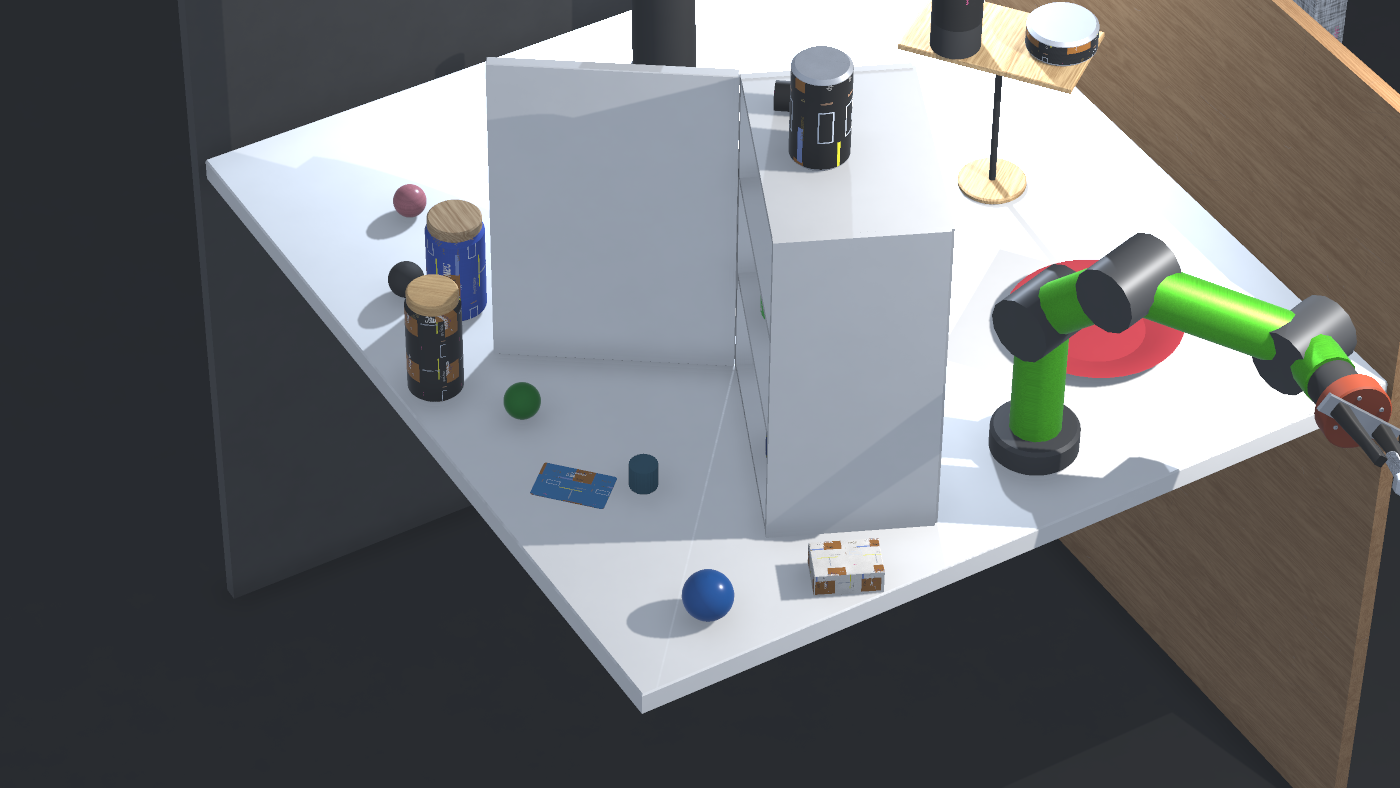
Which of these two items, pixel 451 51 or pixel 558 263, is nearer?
pixel 558 263

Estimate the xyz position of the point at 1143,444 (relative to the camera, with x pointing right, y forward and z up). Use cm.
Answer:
(49.9, 517.8, -5.7)

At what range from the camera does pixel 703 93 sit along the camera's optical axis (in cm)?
500.6

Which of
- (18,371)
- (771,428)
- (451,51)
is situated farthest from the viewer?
(18,371)

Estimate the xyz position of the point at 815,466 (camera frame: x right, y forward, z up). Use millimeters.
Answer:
(125, 4997, -79)

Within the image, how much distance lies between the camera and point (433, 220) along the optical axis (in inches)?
206.70

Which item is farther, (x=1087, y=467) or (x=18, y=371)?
(x=18, y=371)

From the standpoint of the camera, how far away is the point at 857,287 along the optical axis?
15.851 ft

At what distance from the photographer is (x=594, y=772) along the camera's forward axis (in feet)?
19.03

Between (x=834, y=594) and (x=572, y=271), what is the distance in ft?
1.64

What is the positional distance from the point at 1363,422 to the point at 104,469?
2.04 meters

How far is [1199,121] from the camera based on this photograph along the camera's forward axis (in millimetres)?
5429

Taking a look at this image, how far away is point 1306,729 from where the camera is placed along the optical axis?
570.9 cm

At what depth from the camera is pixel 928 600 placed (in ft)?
19.81

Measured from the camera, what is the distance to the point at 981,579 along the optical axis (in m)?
6.07

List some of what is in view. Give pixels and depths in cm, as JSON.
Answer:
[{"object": "jar", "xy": [458, 251], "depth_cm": 524.7}, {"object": "cap", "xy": [643, 474], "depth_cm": 508.9}]

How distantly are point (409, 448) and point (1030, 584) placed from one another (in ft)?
2.74

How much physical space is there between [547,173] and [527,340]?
0.818 ft
